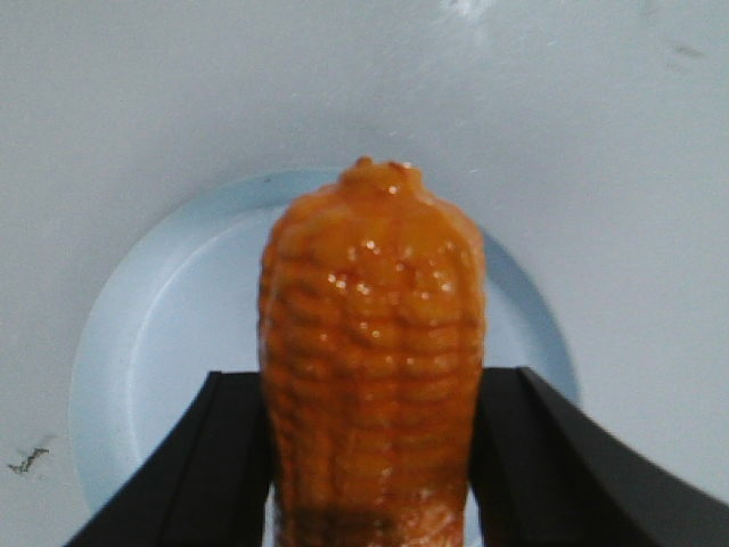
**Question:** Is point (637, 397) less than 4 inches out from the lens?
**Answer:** No

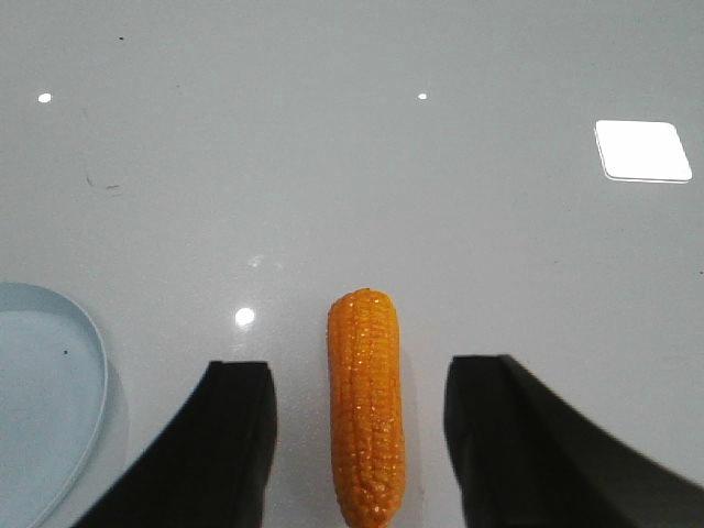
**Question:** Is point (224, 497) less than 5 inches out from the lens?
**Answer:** Yes

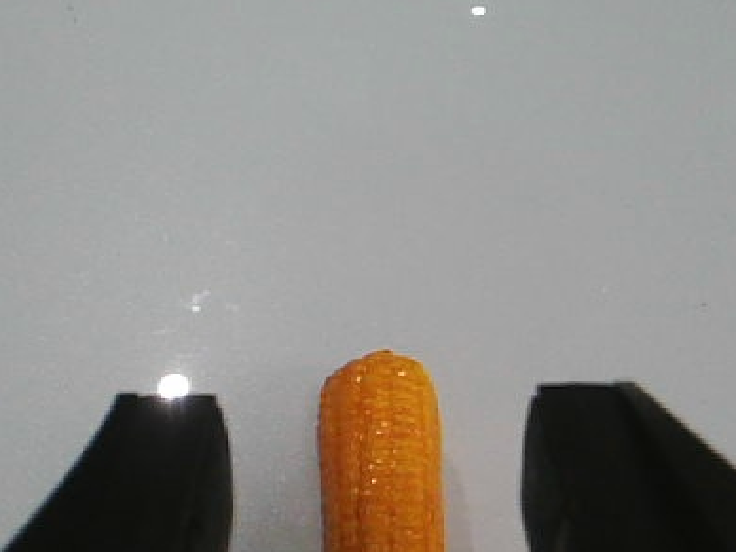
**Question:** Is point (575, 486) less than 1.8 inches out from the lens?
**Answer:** No

